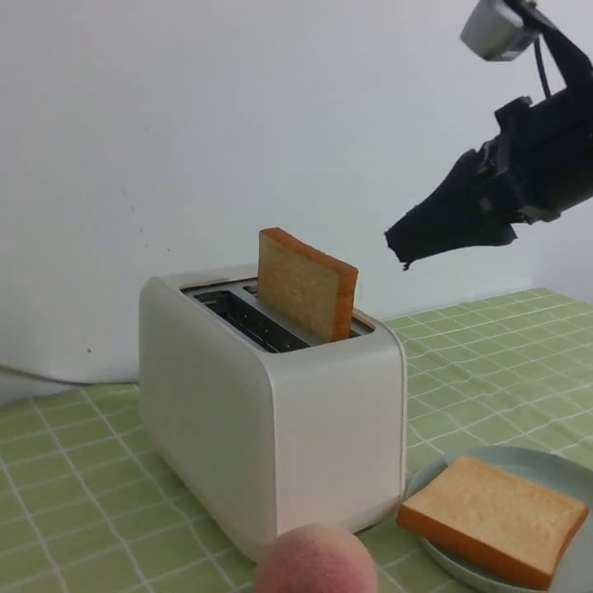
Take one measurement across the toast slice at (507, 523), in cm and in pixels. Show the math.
Physical span ≈ 11.4 cm
Edges: (427, 485), (564, 550)
Span in pixels = sqrt((564 - 427)^2 + (550 - 485)^2) = 152 px
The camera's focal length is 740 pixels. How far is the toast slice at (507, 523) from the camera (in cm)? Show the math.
Distance from the camera = focal length * physical span / span in pixels = 740 * 11.4 / 152 = 55.5 cm
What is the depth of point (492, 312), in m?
1.15
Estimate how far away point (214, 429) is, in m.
0.54
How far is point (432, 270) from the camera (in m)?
1.10
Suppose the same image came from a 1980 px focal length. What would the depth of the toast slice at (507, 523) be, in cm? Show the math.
Distance from the camera = focal length * physical span / span in pixels = 1980 * 11.4 / 152 = 148.5 cm
